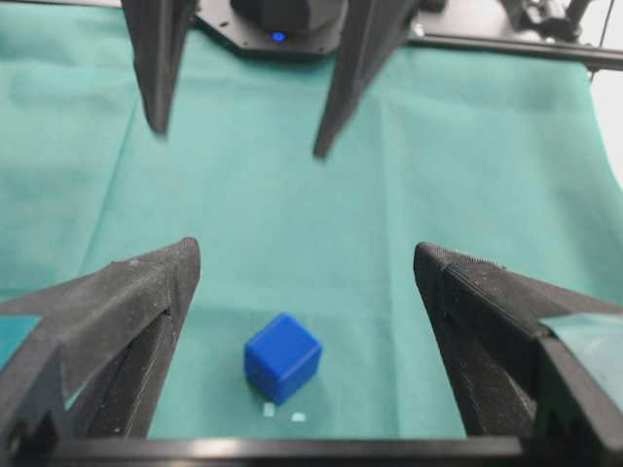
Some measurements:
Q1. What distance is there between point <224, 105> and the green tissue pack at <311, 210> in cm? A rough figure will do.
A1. No green tissue pack visible.

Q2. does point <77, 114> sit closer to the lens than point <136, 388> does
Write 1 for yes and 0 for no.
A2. 0

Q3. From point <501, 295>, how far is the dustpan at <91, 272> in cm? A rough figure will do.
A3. No dustpan in this image.

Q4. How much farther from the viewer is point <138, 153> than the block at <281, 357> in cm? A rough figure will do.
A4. 16

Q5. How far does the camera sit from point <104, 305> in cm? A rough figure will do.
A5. 11

